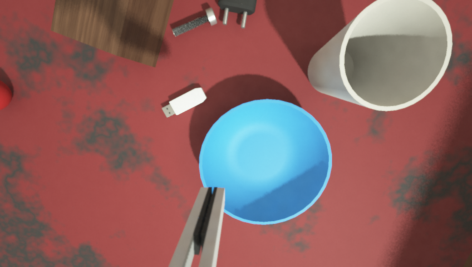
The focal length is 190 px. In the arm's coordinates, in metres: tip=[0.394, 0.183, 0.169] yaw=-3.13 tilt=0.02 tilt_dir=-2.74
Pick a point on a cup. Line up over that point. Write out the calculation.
Cup: at (385, 55)
Spot straight below the gripper: (225, 141)
Error right in the picture ≈ 0.145 m
Error up in the picture ≈ 0.089 m
Picture right, in the arm's axes = (cos(yaw), sin(yaw)) = (cos(-3.13), sin(-3.13)) = (-1.000, -0.012)
Picture up, in the arm's axes = (-sin(yaw), cos(yaw)) = (0.012, -1.000)
Move = error right * picture right + error up * picture up = 0.145 * (-1.000, -0.012) + 0.089 * (0.012, -1.000) = (-0.144, -0.091) m
Target = tip + move = (0.394, 0.183) + (-0.144, -0.091) = (0.250, 0.092) m
Length of the move = sqrt((-0.144)^2 + (-0.091)^2) = 0.170 m
Lined up before moving (within 0.02 m)? 0.170 >= 0.02, so no
